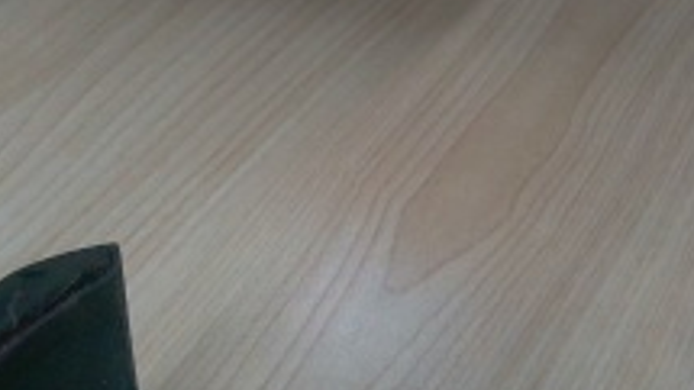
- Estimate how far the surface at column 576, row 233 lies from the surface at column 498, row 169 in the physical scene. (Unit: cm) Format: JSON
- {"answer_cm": 2.6}
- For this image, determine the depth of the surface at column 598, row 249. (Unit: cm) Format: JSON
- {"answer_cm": 14.8}
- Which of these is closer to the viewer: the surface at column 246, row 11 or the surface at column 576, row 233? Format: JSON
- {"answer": "surface at column 576, row 233"}
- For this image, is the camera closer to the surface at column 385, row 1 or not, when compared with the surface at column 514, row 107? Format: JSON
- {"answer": false}
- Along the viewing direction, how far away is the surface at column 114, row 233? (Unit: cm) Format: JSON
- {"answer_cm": 17.2}
